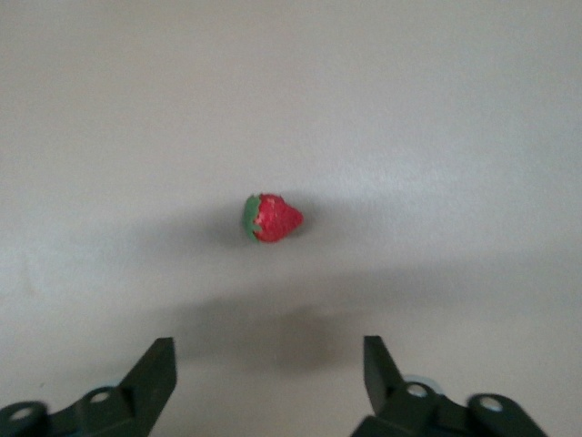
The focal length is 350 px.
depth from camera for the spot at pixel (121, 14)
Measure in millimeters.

242 millimeters

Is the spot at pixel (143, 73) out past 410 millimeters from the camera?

no

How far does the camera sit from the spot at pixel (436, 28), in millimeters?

223 millimeters

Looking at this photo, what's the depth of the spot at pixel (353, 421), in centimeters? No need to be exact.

24 centimeters

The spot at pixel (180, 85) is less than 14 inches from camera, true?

yes

